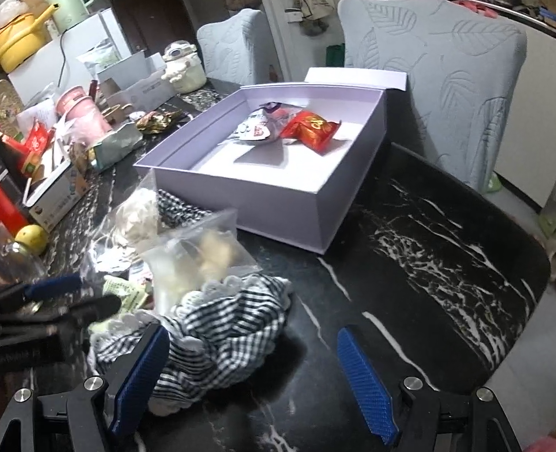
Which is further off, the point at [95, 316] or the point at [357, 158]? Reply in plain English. The more distant is the point at [357, 158].
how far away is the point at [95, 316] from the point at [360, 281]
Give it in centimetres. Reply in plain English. That's roughly 18.4 cm.
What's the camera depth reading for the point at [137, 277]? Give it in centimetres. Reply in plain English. Estimated at 21.8 cm.
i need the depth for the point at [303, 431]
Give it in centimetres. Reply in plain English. It's roughly 12.1 cm from the lens.
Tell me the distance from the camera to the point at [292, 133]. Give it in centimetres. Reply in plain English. Around 31.5 cm.
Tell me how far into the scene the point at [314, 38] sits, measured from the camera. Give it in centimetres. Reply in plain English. Around 179.3 cm.
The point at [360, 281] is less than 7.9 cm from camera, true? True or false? false
